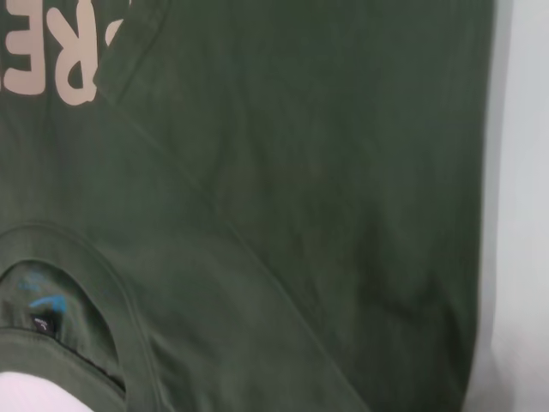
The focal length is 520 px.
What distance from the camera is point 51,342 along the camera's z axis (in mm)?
308

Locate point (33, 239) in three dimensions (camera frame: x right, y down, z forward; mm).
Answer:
(-142, 18, 303)

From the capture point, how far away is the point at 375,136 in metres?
0.19

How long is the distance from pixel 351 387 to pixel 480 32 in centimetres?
14.1

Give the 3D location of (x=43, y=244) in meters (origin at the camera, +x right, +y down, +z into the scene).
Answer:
(-0.135, 0.020, 0.299)

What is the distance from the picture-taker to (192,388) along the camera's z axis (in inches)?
10.12

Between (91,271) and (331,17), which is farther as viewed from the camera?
(91,271)

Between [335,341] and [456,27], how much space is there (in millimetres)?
126

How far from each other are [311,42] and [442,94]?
0.06 meters

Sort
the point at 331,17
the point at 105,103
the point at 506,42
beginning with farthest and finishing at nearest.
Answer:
the point at 105,103 → the point at 331,17 → the point at 506,42

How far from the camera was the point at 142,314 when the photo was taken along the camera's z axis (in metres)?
0.27

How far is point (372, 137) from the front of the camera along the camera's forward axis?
195mm

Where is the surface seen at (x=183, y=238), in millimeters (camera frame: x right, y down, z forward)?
(-46, 14, 248)

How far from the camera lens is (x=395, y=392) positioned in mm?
201

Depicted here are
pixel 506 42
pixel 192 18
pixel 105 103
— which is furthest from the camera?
pixel 105 103

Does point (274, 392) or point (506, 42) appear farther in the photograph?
point (274, 392)

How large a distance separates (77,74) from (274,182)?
12.9 centimetres

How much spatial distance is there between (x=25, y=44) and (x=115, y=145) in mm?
86

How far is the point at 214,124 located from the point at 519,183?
126 mm

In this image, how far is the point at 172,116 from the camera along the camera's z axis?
0.797ft

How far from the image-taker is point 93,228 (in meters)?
0.28

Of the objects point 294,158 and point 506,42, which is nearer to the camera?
point 506,42

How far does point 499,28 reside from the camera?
17.2 cm
